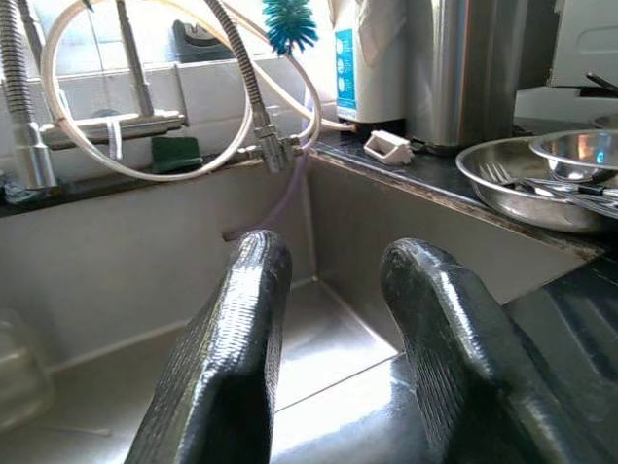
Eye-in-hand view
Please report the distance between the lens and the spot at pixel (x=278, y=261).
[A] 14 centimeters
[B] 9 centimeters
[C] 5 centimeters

[B] 9 centimeters

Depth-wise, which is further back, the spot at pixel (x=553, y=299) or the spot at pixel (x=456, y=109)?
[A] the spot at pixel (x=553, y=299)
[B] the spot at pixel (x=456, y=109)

[B] the spot at pixel (x=456, y=109)

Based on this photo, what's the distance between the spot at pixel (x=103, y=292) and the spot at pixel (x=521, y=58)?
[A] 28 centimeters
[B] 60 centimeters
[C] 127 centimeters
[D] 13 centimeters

[B] 60 centimeters

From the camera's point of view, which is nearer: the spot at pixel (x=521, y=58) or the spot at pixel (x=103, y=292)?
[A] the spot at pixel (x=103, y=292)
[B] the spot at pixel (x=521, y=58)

[B] the spot at pixel (x=521, y=58)

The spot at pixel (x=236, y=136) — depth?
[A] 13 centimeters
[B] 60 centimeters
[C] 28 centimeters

[B] 60 centimeters

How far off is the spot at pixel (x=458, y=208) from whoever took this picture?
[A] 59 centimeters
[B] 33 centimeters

[B] 33 centimeters

